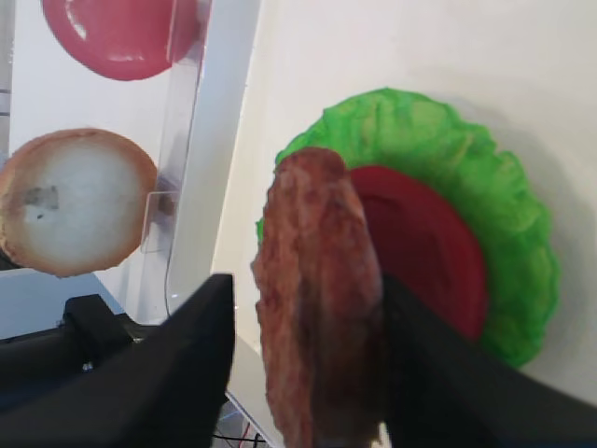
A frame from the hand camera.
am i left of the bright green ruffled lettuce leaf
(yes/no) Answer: yes
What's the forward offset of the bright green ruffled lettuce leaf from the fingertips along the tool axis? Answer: approx. 48 millimeters
